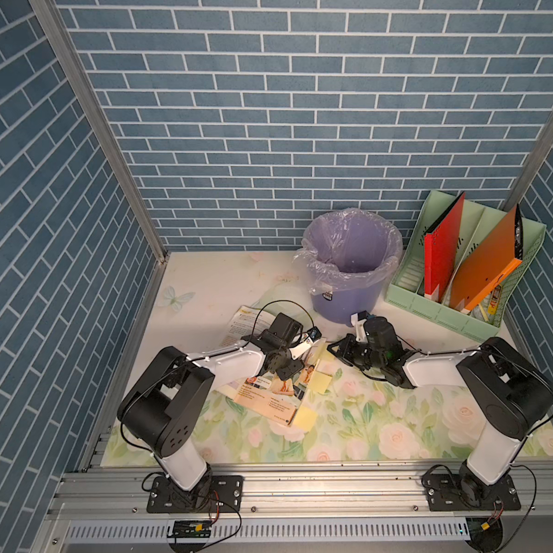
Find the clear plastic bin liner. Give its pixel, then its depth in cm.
(343, 247), 102.3 cm
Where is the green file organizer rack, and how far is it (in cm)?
(460, 264), 114.9 cm
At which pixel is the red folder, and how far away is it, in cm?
(442, 241), 90.4 cm
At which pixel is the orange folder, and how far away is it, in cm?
(500, 250), 79.8 cm
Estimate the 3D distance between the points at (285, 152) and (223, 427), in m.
0.76
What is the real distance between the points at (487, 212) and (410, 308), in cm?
35.7
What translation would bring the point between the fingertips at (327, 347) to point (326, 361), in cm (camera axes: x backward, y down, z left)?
0.3, 4.0, 0.4
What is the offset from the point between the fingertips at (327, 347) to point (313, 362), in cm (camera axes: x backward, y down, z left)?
-0.9, 4.4, 3.9
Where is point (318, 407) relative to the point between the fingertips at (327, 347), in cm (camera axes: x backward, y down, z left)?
5.5, 14.5, 2.8
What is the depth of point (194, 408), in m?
0.48
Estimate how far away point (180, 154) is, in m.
0.97
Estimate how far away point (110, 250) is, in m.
0.96
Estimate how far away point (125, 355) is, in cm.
102.5
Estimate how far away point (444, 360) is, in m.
0.60
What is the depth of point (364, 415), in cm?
86.7
